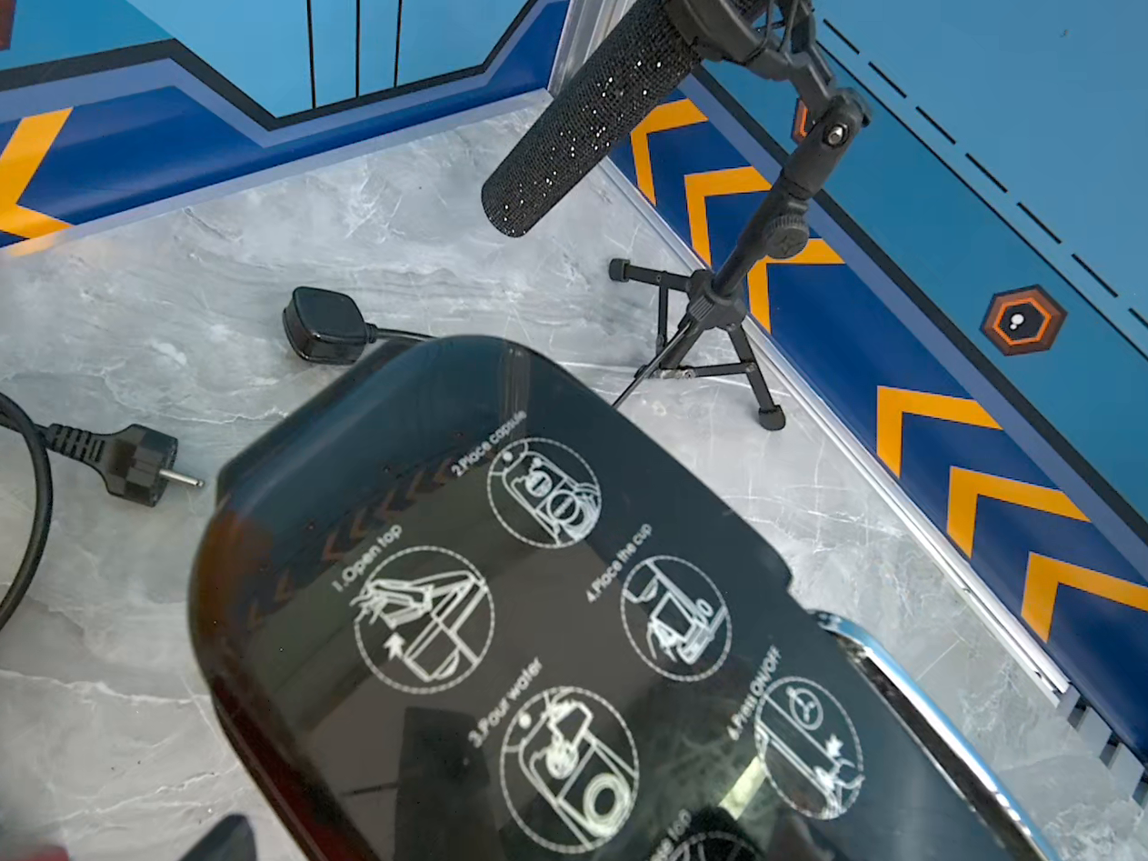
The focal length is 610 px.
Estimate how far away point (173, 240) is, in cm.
40.6
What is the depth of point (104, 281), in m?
0.38
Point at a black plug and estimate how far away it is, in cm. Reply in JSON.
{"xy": [131, 454], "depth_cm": 31.0}
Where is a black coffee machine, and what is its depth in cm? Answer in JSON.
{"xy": [634, 802], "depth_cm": 9.6}
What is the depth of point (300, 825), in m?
0.09
